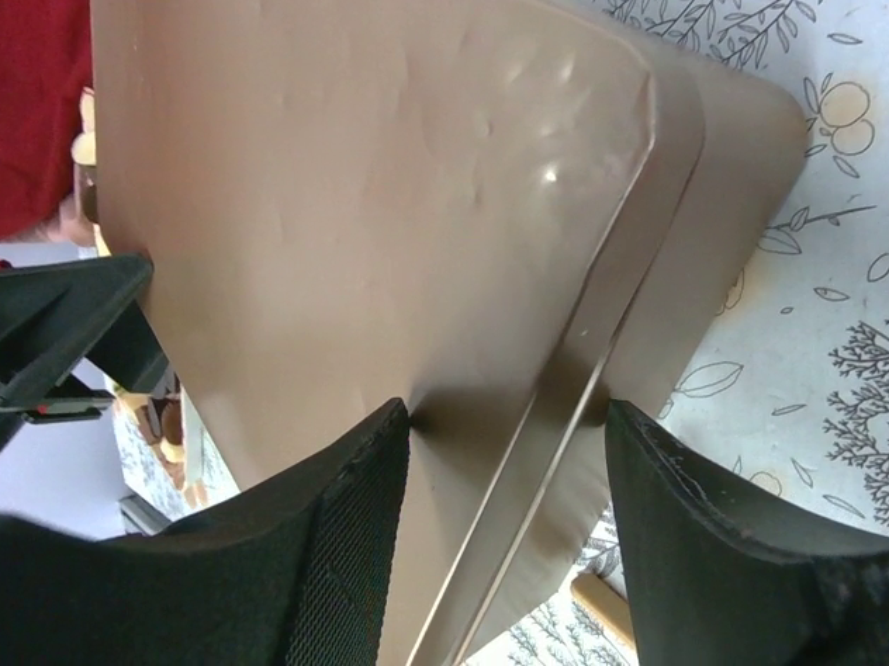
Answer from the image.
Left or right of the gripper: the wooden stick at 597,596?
Right
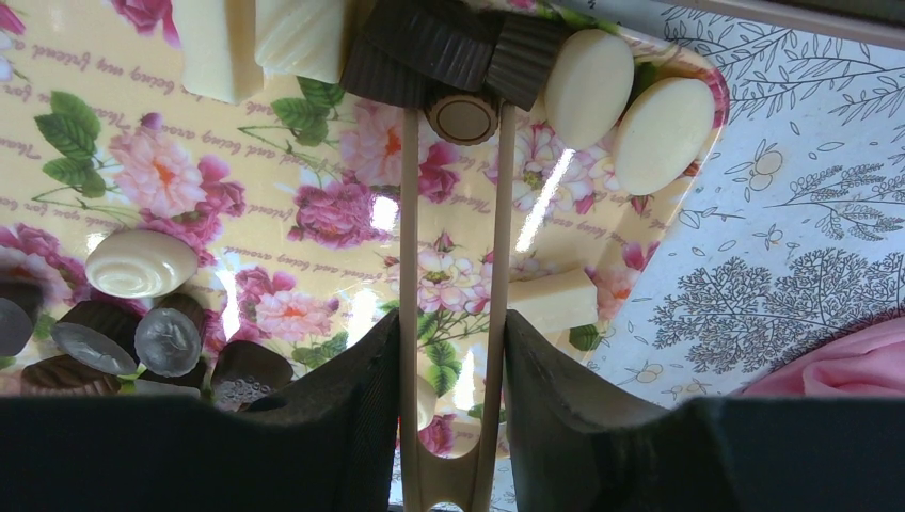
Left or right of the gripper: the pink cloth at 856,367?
Right
